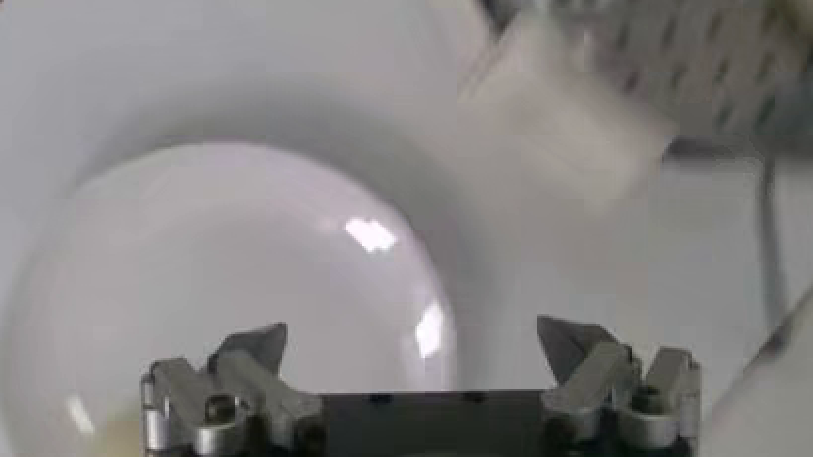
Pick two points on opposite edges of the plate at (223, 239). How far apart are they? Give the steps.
Physical size ~ 30.2 cm
Opposite edges: (4, 417), (403, 219)
Size in the image = sqrt((403 - 4)**2 + (417 - 219)**2) = 445 px
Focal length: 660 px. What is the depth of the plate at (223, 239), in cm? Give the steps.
Depth = focal length * physical size / size in the image = 660 * 30.2 / 445 = 44.8 cm
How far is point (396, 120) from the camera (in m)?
0.470
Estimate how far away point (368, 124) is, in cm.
46.7
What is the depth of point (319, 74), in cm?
45.9
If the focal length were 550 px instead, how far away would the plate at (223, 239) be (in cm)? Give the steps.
Depth = focal length * physical size / size in the image = 550 * 30.2 / 445 = 37.3 cm
